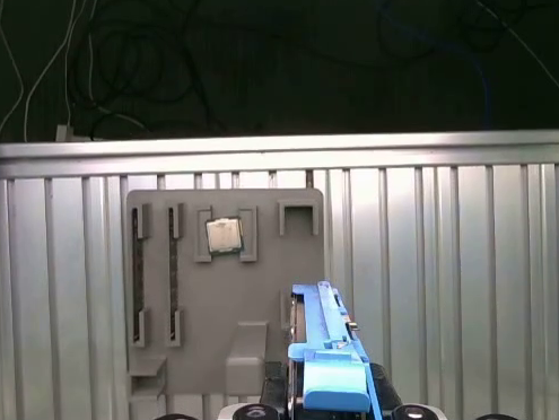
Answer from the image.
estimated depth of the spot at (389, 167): 48.5 cm
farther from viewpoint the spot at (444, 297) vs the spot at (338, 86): the spot at (338, 86)
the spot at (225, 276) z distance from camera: 47.6 cm
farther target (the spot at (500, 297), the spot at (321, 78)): the spot at (321, 78)
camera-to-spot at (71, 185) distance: 48.7 cm
